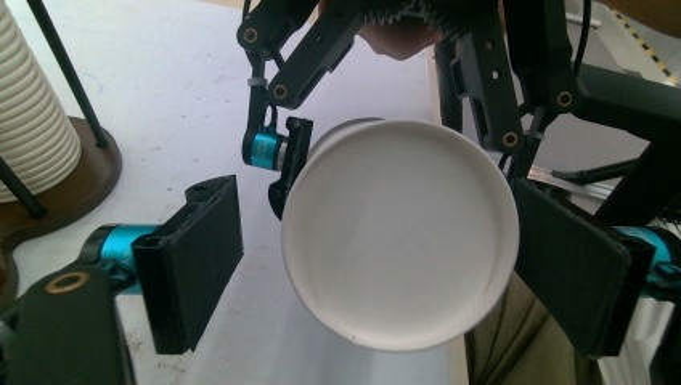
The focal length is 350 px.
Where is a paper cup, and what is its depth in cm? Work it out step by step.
Pixel: (400, 236)
Edges: (283, 235), (517, 235)
Span in pixels = 517 - 283 = 234 px
Real span: about 5.3 cm
Depth = focal length * real span / span in pixels = 350 * 5.3 / 234 = 7.9 cm
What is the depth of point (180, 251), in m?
0.070
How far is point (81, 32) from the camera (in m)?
0.360
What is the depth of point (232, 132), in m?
0.295
